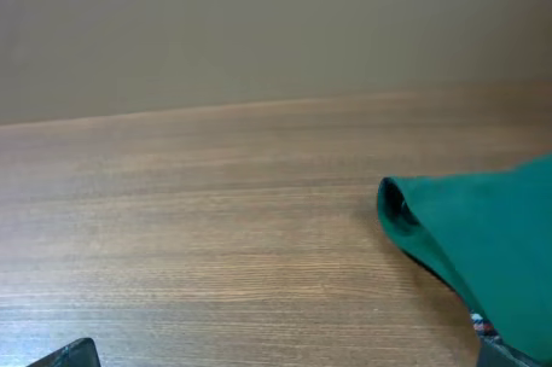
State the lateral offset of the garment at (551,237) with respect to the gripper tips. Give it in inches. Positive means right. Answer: +6.4
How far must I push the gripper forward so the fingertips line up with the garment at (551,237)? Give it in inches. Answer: 6.0
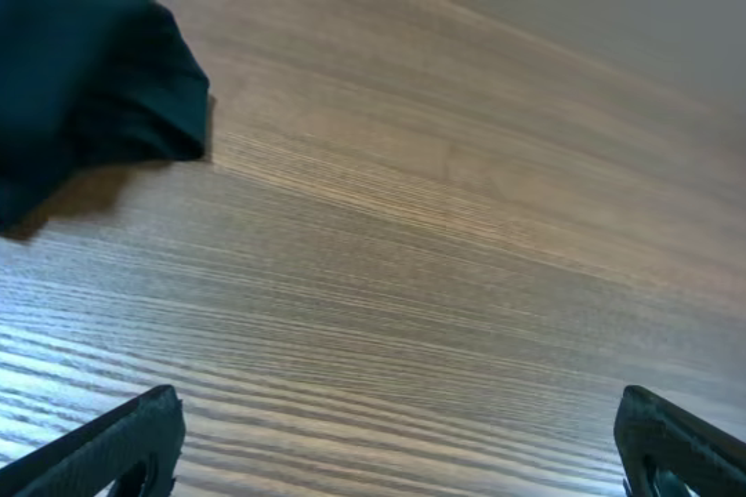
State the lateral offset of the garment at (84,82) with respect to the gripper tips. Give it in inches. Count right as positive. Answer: -6.0
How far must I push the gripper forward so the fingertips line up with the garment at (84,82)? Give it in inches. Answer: 6.1
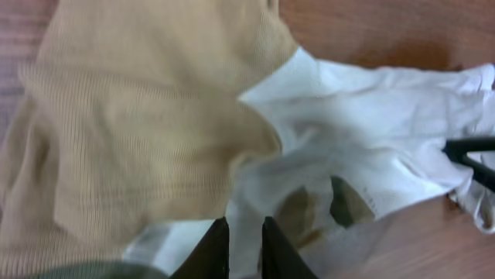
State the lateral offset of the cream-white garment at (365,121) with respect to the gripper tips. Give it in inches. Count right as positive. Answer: +2.8
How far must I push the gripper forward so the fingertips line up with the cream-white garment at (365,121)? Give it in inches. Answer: 2.8
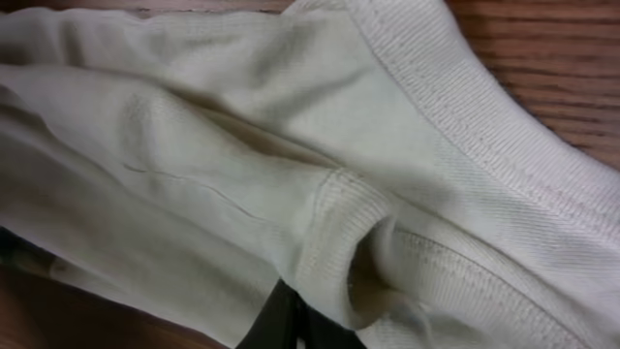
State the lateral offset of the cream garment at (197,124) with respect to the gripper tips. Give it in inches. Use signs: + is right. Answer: -1.3
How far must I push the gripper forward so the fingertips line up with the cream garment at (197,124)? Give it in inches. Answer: 0.8
